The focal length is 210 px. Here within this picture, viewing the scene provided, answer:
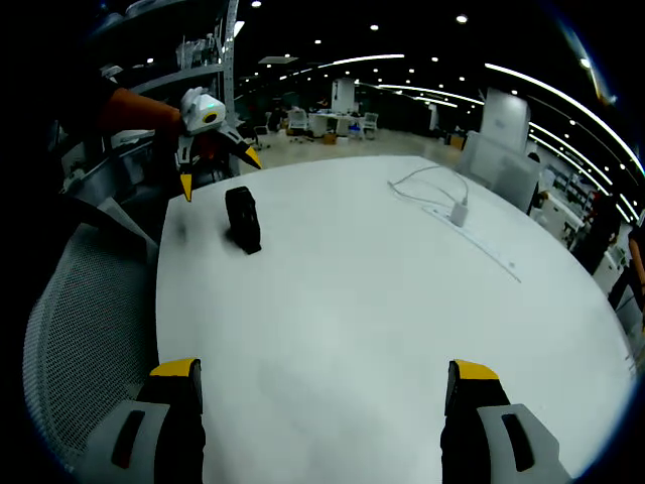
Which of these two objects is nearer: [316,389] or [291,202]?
[316,389]

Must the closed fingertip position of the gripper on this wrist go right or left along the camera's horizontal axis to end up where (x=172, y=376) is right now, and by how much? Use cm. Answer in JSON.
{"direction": "left", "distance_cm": 8.1}

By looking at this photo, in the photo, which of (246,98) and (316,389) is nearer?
(316,389)

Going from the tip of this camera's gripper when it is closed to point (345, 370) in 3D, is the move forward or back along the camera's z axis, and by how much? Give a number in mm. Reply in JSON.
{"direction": "forward", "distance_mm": 69}

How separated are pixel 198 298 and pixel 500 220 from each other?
0.790 metres

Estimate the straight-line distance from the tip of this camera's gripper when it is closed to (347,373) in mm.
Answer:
88

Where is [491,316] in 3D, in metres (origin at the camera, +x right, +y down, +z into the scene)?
(0.250, 0.088, 0.241)

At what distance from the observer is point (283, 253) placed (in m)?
0.329

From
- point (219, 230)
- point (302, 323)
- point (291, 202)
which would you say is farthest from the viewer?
point (291, 202)

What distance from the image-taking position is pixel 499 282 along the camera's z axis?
29.5 centimetres

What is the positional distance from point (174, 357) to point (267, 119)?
4.743 meters

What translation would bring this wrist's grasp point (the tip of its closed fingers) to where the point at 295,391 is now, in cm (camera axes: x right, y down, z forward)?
(-3.2, 6.7, 5.0)

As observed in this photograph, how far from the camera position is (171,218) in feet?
1.352

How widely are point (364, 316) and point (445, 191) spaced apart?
58.9 cm

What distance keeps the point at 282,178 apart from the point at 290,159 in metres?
2.576

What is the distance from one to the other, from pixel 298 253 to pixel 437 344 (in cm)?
23.7

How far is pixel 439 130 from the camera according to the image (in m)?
4.455

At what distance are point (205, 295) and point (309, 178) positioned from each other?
44.4cm

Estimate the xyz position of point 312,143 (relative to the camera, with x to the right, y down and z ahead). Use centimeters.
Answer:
(-23.2, -216.7, 366.3)

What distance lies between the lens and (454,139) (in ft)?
13.823

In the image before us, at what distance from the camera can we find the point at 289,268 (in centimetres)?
30.4

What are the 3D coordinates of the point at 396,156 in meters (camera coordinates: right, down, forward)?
(0.348, -0.489, 0.917)

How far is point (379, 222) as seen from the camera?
414mm

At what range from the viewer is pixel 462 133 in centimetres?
394.2

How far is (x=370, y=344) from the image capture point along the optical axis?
8.60 inches

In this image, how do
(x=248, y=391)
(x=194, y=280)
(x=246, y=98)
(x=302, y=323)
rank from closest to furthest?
(x=248, y=391) → (x=302, y=323) → (x=194, y=280) → (x=246, y=98)
